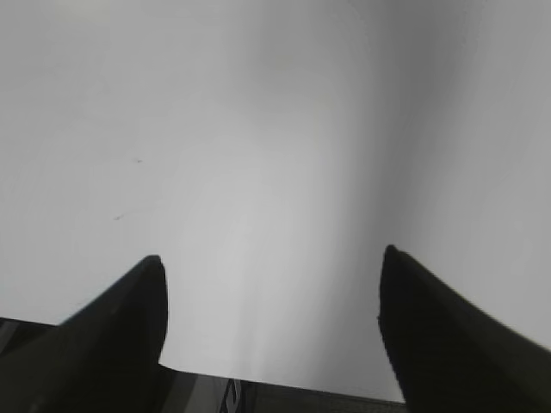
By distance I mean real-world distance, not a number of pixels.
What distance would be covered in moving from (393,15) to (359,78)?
44 millimetres

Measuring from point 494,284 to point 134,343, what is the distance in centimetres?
29.9

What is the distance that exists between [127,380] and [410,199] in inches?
9.88

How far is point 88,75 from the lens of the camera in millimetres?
290

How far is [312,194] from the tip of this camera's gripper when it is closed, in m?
0.189

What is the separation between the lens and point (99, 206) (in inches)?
12.41

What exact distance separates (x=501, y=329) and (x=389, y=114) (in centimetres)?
22.6

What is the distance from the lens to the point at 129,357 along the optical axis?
0.093m

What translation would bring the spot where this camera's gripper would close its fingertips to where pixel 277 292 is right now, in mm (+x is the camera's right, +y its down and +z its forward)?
(1, 53, 207)

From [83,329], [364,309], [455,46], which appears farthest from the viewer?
[364,309]

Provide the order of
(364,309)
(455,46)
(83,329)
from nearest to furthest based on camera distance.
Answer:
(83,329) → (455,46) → (364,309)

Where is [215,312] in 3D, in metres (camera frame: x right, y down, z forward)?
(-0.049, 0.097, 0.335)

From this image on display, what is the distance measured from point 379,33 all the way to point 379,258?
159 millimetres

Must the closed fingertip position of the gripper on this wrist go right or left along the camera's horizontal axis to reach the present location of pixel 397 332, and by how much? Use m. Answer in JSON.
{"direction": "right", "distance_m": 0.031}

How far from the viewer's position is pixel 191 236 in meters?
0.319

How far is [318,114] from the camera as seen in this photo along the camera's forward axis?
29.1 centimetres

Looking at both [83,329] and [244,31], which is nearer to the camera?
[83,329]

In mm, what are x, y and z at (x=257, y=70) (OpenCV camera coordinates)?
(-13, -81, 285)

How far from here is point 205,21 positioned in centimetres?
27.8

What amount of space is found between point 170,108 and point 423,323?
244 mm

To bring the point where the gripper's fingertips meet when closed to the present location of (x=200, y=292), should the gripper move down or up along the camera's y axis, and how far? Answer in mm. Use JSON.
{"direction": "down", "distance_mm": 55}

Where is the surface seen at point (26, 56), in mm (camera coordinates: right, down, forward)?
(-170, -91, 289)

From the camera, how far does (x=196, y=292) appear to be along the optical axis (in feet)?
1.087

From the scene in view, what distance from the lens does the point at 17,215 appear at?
0.320m

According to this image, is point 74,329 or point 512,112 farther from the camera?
point 512,112

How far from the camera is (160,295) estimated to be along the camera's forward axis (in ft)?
0.372
